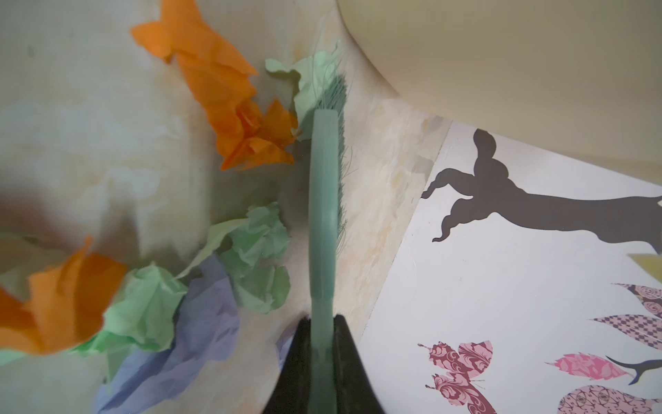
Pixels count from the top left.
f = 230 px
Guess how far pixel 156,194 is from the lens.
0.099 m
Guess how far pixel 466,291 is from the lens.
0.445 m
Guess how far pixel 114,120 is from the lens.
0.080 m
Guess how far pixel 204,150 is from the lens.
0.106 m
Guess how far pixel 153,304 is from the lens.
0.103 m
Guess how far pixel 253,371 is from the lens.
0.226 m
